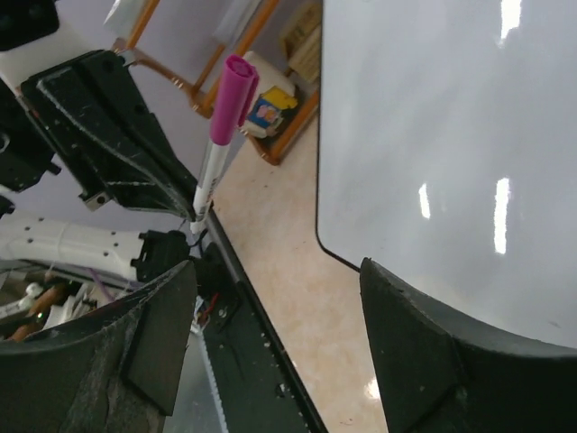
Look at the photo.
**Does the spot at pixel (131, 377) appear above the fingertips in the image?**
No.

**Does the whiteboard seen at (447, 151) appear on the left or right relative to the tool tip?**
Pretty sure it's right.

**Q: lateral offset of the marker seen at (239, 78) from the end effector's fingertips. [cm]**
1.4 centimeters left, roughly.

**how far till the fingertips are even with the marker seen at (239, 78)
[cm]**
About 4.1 centimeters along the axis.

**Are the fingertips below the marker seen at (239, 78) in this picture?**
Yes.

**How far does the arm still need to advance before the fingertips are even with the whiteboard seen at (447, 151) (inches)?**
4.9 inches more.

